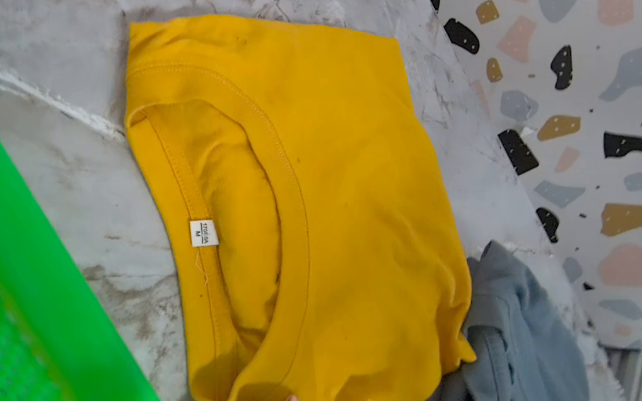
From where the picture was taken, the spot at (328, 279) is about 27 centimetres away.
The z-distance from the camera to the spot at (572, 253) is 64 centimetres.
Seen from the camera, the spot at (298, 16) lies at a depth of 32 centimetres.
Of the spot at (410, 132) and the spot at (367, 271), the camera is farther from the spot at (410, 132).
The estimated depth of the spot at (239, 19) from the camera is 26 centimetres.
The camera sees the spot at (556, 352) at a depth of 46 centimetres.
